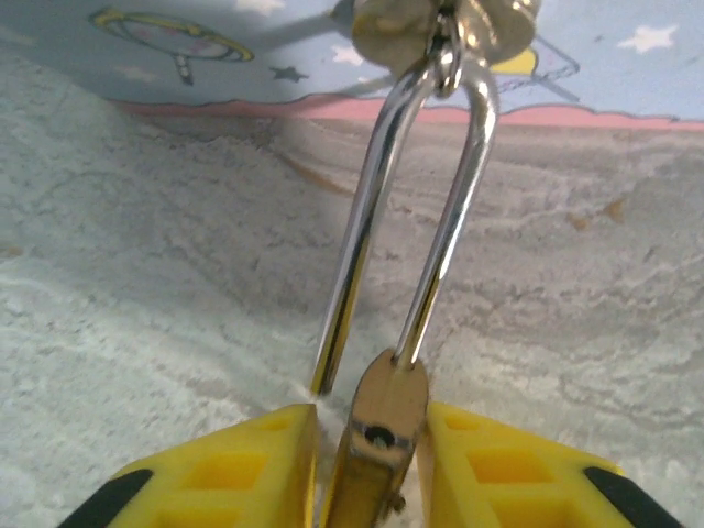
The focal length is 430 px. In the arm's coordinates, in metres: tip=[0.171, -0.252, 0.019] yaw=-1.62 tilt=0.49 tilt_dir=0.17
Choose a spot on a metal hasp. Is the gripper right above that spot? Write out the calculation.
Metal hasp: pixel (484, 20)
Going straight down, the gripper lands at: (363, 427)
Gap right in the image ≈ 0.022 m
Gap up in the image ≈ 0.070 m
Image right, in the arm's axes = (cos(yaw), sin(yaw)) = (cos(-1.62), sin(-1.62)) = (-0.049, -0.999)
Image up, in the arm's axes = (-sin(yaw), cos(yaw)) = (0.999, -0.049)
Move = gap right × image right + gap up × image up = 0.022 × (-0.049, -0.999) + 0.070 × (0.999, -0.049) = (0.069, -0.025) m
New position = tip + move = (0.171, -0.252) + (0.069, -0.025) = (0.240, -0.277) m
Distance to move = √(0.069² + (-0.025)²) = 0.073 m
Lined up (within 0.02 m)? 0.073 ≥ 0.02, so no
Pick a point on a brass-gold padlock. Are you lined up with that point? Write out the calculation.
Brass-gold padlock: pixel (382, 424)
Going straight down, the gripper lands at: (363, 427)
Gap right in the image ≈ 0.005 m
Gap up in the image ≈ 0.004 m
Image right, in the arm's axes = (cos(yaw), sin(yaw)) = (cos(-1.62), sin(-1.62)) = (-0.049, -0.999)
Image up, in the arm's axes = (-sin(yaw), cos(yaw)) = (0.999, -0.049)
Move = gap right × image right + gap up × image up = 0.005 × (-0.049, -0.999) + 0.004 × (0.999, -0.049) = (0.004, -0.005) m
New position = tip + move = (0.171, -0.252) + (0.004, -0.005) = (0.175, -0.257) m
Distance to move = √(0.004² + (-0.005)²) = 0.006 m
Lined up (within 0.02 m)? 0.006 < 0.02, so yes
